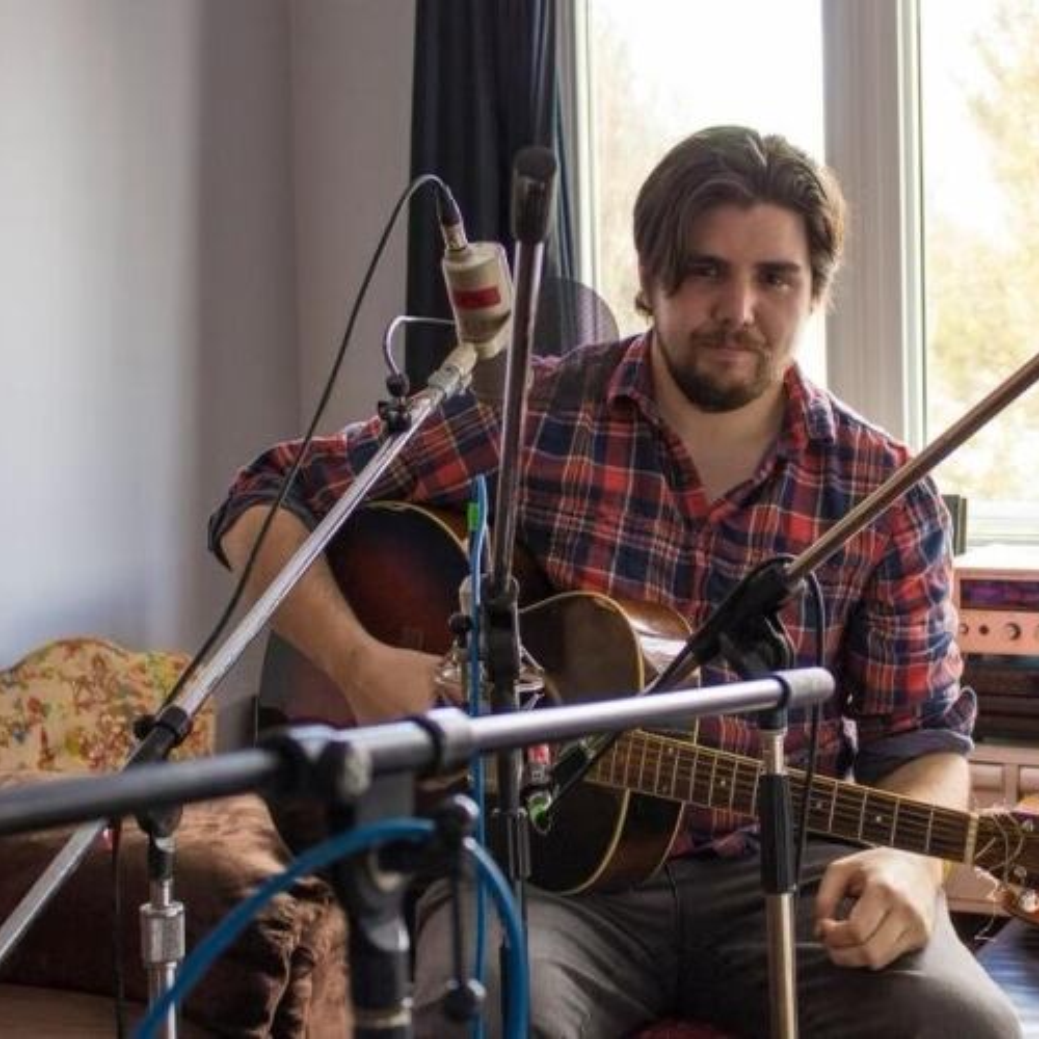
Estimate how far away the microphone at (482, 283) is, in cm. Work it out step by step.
Edge pixels: (460, 222), (487, 359)
Physical size across the view ≈ 11.1 cm
Apparent size = √((487 - 460)² + (359 - 222)²) = 140 px
Focal length ≈ 1730 px
Depth = focal length × physical size / apparent size = 1730 × 11.1 / 140 = 137.2 cm
